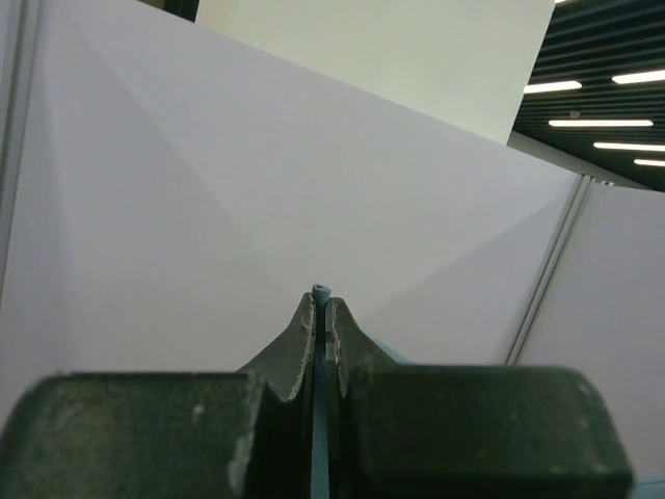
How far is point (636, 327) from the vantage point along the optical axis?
0.884 metres

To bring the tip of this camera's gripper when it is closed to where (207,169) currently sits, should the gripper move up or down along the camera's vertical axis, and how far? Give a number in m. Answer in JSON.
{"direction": "up", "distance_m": 0.170}

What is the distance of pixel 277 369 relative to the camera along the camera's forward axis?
80 millimetres

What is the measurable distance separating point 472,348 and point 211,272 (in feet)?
2.346

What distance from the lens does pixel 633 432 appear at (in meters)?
0.846

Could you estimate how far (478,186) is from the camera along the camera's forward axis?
0.955 meters

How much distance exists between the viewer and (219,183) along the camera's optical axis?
77.1 cm

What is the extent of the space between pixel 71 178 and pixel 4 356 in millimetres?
352

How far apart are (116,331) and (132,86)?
1.481 ft

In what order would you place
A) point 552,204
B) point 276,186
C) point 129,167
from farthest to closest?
point 552,204, point 276,186, point 129,167

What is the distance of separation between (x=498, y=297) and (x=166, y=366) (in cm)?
82.4

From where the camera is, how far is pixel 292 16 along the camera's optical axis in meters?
0.828

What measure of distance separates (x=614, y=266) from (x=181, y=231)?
97.2 centimetres

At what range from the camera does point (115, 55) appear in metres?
0.659

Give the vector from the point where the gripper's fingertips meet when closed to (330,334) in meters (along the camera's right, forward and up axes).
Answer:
(0.003, -0.044, -0.003)

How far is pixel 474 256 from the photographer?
1.010 m

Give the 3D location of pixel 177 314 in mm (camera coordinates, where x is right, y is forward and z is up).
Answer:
(-313, 815, -126)

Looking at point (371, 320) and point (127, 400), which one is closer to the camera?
point (127, 400)

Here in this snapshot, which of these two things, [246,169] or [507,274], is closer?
[246,169]

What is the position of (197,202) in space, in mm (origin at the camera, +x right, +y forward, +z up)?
(-255, 768, 93)

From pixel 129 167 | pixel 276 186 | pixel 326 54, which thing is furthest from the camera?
pixel 326 54

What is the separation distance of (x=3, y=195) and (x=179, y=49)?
0.372 m

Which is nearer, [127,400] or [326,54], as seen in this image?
[127,400]

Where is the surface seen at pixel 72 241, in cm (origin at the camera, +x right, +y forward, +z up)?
(-46.3, 71.6, 1.8)

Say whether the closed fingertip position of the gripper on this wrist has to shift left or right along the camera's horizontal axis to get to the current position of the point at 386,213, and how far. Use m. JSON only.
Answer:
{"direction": "right", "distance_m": 0.119}

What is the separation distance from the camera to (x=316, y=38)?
855 mm

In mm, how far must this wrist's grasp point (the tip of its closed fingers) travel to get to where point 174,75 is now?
687
